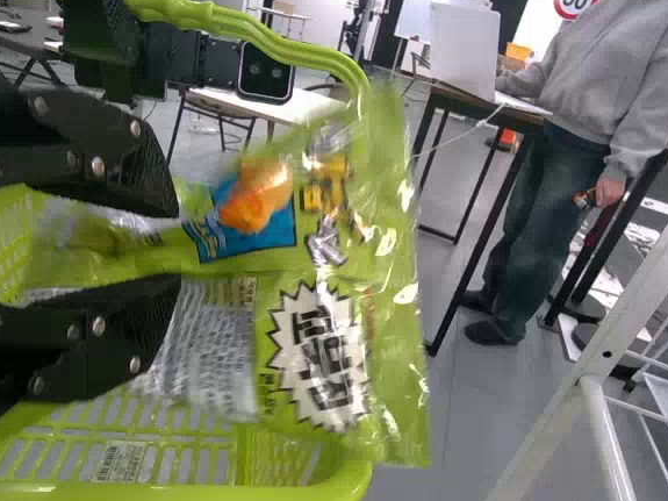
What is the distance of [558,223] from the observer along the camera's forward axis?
5.313 ft

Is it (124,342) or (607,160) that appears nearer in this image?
(124,342)

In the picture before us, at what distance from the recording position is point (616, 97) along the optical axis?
4.604ft

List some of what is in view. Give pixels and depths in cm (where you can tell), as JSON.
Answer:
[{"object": "basket", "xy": [336, 496], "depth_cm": 16.8}, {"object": "bag", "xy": [318, 357]}]

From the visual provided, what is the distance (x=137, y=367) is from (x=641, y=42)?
5.520 ft

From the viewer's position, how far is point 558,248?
5.488 feet

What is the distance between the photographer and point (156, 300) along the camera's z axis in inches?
5.57

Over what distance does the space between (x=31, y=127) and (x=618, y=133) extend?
1.66m

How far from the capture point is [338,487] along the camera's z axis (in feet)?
0.56

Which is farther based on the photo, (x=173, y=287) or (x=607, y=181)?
(x=607, y=181)

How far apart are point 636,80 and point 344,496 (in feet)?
5.35

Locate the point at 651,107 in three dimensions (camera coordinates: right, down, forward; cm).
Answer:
(94.2, -42.6, 133.9)

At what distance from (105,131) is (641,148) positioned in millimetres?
1622

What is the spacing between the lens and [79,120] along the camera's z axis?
116 mm

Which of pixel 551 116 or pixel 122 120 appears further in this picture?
pixel 551 116

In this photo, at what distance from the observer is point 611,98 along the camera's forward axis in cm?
141.0

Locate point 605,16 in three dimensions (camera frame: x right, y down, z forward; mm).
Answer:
(881, -760, 1457)

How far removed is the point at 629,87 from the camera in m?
1.38
